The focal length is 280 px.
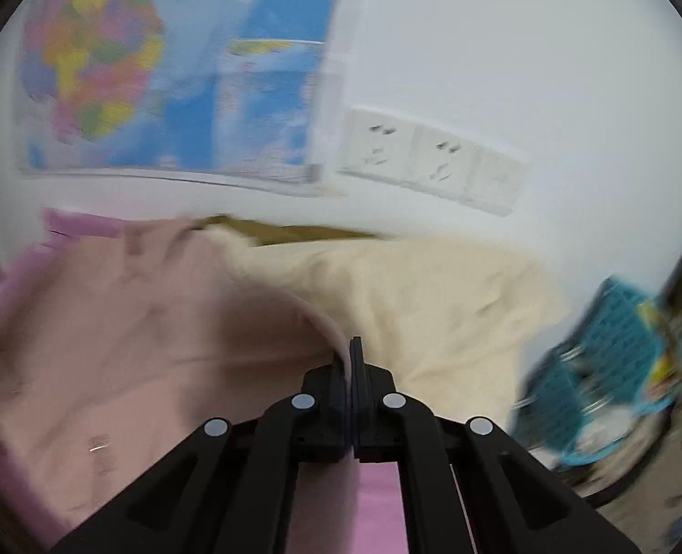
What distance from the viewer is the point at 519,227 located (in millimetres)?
378

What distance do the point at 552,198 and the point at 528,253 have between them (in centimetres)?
10.7

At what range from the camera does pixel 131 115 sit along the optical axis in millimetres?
313

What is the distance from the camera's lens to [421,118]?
0.31 metres

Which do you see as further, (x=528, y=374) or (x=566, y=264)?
(x=528, y=374)

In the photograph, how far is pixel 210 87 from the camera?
296mm

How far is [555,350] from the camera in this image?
541 mm

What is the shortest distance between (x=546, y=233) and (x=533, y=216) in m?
0.05

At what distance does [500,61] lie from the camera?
0.776 feet

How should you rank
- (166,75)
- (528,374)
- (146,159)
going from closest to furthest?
1. (166,75)
2. (146,159)
3. (528,374)

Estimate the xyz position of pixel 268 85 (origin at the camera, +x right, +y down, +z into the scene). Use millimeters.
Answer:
(-94, -248, 297)

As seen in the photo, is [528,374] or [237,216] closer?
[237,216]

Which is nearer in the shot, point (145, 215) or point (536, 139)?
point (536, 139)

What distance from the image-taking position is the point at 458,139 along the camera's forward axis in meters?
0.32

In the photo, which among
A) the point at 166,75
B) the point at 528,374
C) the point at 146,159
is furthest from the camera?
the point at 528,374

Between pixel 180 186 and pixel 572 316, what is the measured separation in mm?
839

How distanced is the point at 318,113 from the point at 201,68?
18.9cm

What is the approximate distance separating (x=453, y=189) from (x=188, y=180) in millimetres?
403

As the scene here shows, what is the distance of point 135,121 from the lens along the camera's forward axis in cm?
32.1

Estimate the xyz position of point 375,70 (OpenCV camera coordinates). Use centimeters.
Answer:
(4.1, -25.2, 27.6)

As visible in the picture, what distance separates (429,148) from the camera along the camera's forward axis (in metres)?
0.33

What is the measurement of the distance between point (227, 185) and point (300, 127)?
0.15m

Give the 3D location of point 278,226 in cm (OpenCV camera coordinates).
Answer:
(-9.7, -7.9, 43.2)
